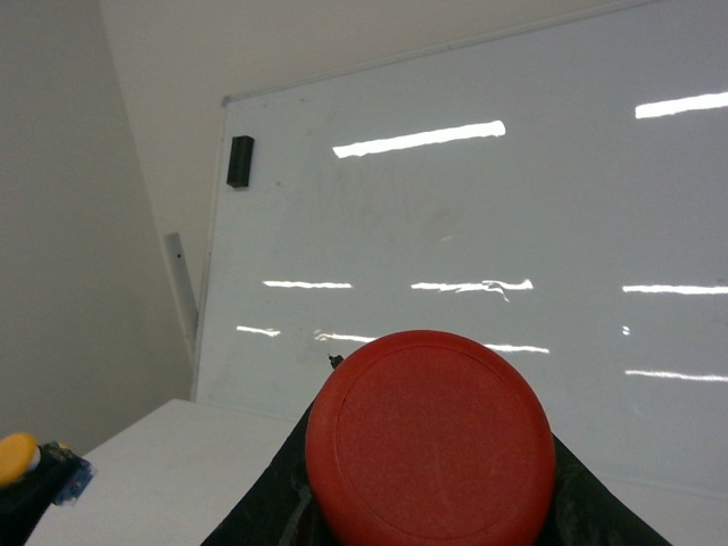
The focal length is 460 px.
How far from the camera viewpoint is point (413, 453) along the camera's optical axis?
66mm

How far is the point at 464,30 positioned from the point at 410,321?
624 millimetres

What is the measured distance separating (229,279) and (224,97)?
484 millimetres

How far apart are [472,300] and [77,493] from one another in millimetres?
640

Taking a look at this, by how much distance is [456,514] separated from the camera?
6.1 centimetres

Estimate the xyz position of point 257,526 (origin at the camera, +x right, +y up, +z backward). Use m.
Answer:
(-0.015, -0.033, -0.060)

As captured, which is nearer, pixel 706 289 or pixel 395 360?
pixel 395 360

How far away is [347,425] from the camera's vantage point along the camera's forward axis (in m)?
0.07

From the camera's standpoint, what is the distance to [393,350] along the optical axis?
0.247 ft

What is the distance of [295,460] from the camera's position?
72mm

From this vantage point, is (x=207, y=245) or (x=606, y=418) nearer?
(x=606, y=418)

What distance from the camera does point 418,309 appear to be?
875mm

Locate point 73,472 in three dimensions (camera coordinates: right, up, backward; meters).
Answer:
(-0.251, -0.160, -0.379)

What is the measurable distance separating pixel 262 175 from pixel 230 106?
0.767 ft

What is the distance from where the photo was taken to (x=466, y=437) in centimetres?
6.7

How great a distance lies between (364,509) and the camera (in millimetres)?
61

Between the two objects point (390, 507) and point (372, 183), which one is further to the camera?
point (372, 183)

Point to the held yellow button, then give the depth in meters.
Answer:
(14,455), 0.352 meters
